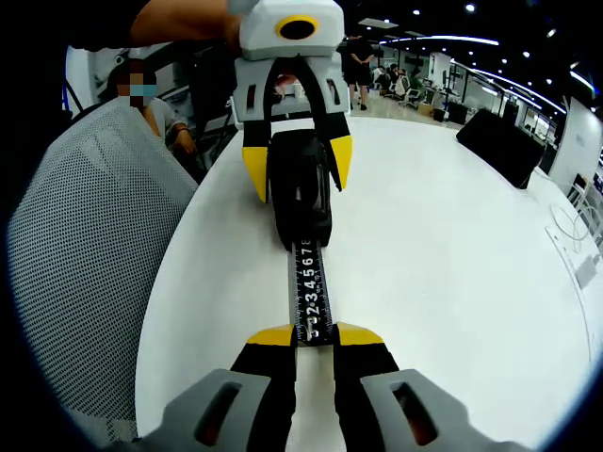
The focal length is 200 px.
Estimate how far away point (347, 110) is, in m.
0.148
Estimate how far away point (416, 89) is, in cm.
333.9
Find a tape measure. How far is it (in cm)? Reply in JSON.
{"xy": [311, 297], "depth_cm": 12.9}
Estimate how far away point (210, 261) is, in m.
0.168
